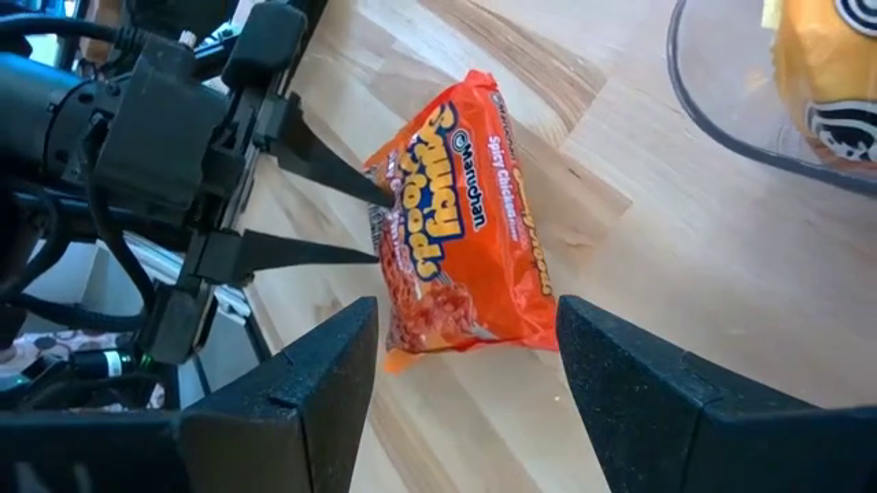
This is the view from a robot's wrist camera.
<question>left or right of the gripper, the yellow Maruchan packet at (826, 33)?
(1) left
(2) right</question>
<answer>2</answer>
